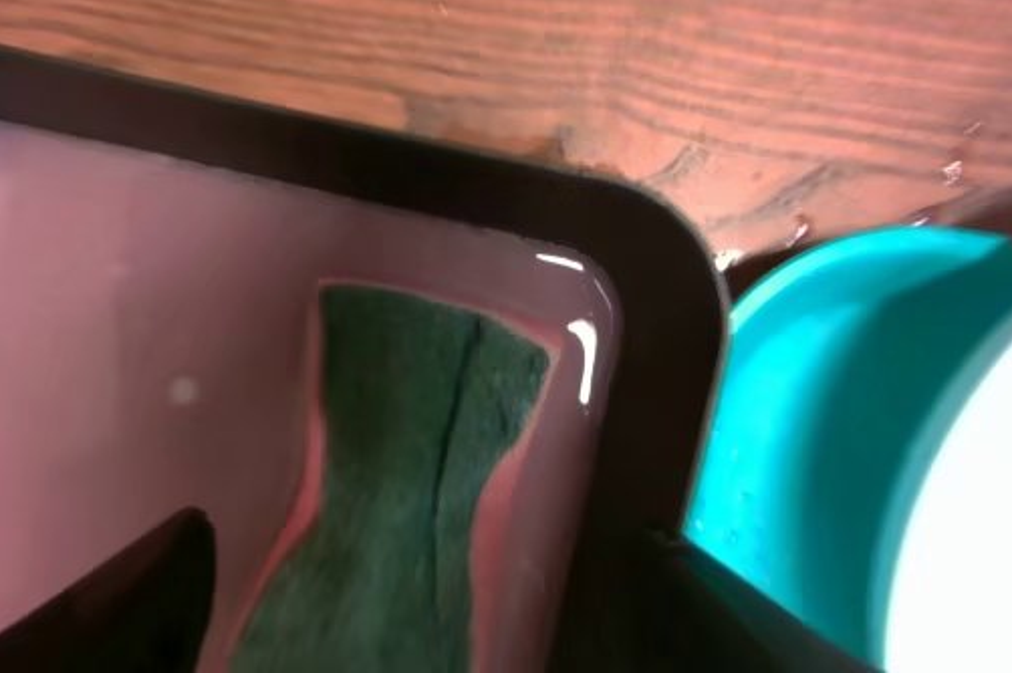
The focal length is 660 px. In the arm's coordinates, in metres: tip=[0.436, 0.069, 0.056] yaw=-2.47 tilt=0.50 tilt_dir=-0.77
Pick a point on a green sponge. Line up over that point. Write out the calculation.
Green sponge: at (430, 373)
Where the gripper would land: (429, 468)
Error right in the image ~ 0.000 m
Error up in the image ~ 0.021 m
Image right, in the arm's axes = (cos(yaw), sin(yaw)) = (cos(-2.47), sin(-2.47)) = (-0.783, -0.622)
Image up, in the arm's axes = (-sin(yaw), cos(yaw)) = (0.622, -0.783)
Move = error right * image right + error up * image up = 0.000 * (-0.783, -0.622) + 0.021 * (0.622, -0.783) = (0.013, -0.016) m
Target = tip + move = (0.436, 0.069) + (0.013, -0.016) = (0.449, 0.053) m
Length of the move = sqrt(0.013**2 + (-0.016)**2) = 0.021 m
Already lined up (within 0.02 m)? 0.021 >= 0.02, so no
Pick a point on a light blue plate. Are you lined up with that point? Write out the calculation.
Light blue plate: at (865, 321)
Where the gripper would land: (429, 468)
Error right in the image ~ 0.097 m
Error up in the image ~ 0.035 m
Image right, in the arm's axes = (cos(yaw), sin(yaw)) = (cos(-2.47), sin(-2.47)) = (-0.783, -0.622)
Image up, in the arm's axes = (-sin(yaw), cos(yaw)) = (0.622, -0.783)
Move = error right * image right + error up * image up = 0.097 * (-0.783, -0.622) + 0.035 * (0.622, -0.783) = (-0.054, -0.088) m
Target = tip + move = (0.436, 0.069) + (-0.054, -0.088) = (0.382, -0.019) m
Length of the move = sqrt((-0.054)**2 + (-0.088)**2) = 0.103 m
Lined up (within 0.02 m)? 0.103 >= 0.02, so no
